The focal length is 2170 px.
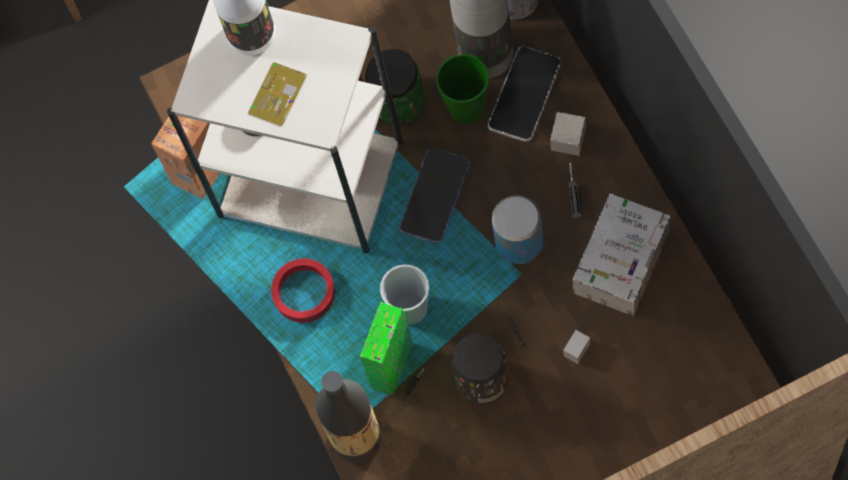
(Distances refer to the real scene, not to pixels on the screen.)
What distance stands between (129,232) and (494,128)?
0.978m

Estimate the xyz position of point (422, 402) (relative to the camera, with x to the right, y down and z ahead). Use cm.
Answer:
(-0.2, 24.7, 329.4)

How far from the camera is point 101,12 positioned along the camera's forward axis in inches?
169.03

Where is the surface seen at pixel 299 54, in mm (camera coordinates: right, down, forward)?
(-176, -262, 3060)

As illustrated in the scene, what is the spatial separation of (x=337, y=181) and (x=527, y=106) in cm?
39.7

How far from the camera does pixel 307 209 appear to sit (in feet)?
11.173

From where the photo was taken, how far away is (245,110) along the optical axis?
119.55 inches

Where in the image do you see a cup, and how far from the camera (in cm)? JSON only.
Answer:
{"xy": [463, 87], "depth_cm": 345.1}

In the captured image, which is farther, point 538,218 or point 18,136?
point 18,136

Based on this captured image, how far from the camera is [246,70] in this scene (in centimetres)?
305.8

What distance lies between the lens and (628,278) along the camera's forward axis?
3266 millimetres

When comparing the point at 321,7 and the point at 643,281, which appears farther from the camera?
the point at 321,7

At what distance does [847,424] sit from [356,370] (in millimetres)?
767

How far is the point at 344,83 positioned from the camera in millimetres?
3038

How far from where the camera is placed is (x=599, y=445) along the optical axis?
3.247 meters

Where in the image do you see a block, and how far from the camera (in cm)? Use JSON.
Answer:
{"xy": [568, 133], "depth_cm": 338.2}

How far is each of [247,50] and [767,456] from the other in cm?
91.3

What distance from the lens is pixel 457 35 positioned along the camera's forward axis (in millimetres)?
3374

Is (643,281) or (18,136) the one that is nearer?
(643,281)
